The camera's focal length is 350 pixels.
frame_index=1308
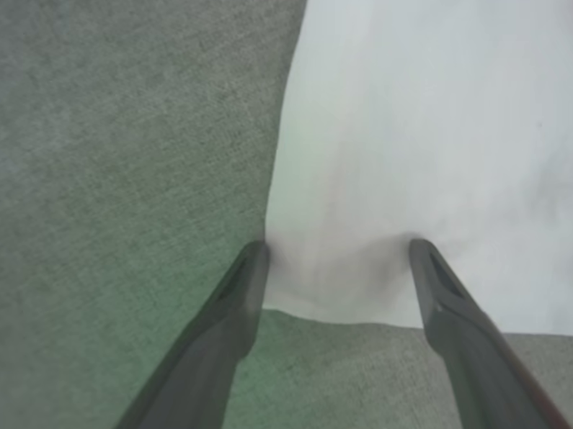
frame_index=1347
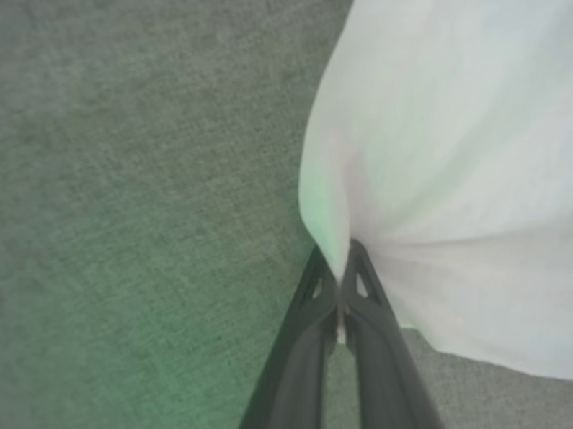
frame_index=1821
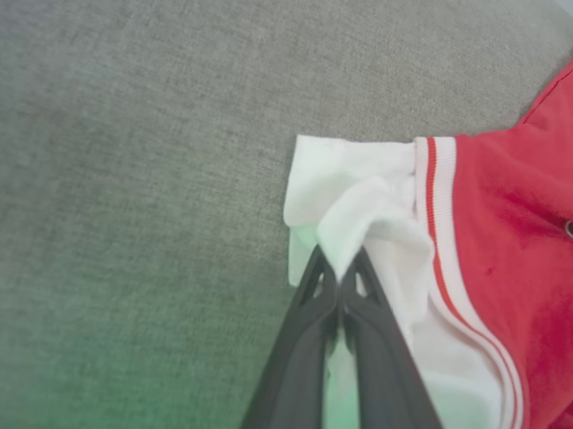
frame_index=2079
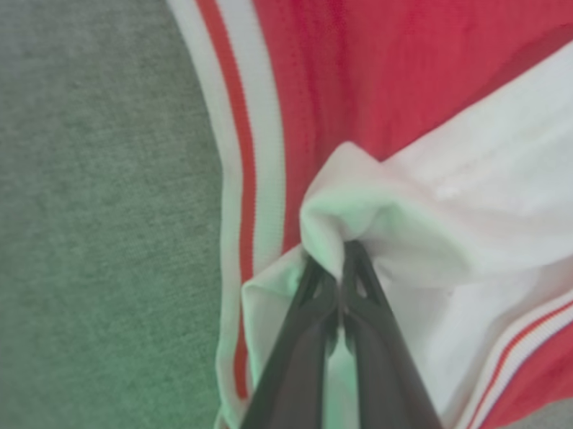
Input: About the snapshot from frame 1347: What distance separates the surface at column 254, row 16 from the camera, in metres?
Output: 0.071 m
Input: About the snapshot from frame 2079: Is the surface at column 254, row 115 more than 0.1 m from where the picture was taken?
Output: Nope
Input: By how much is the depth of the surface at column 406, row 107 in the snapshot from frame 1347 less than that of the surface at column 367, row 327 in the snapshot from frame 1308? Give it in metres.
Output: 0.034 m
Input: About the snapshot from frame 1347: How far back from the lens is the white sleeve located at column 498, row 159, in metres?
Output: 0.079 m
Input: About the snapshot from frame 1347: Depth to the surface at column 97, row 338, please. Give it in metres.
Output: 0.097 m
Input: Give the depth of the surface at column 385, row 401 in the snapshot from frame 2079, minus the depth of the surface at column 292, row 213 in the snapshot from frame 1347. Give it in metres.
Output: -0.026 m
